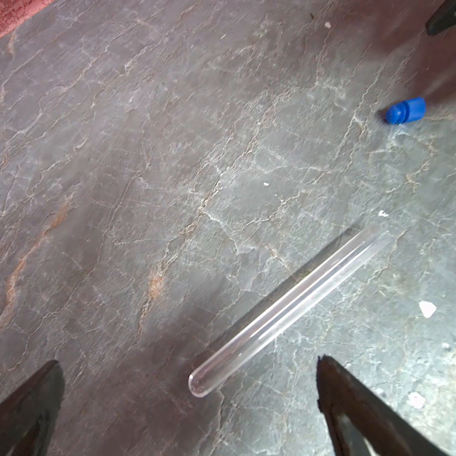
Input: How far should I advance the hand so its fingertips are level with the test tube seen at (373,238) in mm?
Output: 87 mm.
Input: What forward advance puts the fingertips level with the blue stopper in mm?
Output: 141 mm.
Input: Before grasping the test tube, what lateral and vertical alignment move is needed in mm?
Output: Right 122 mm; up 4 mm.
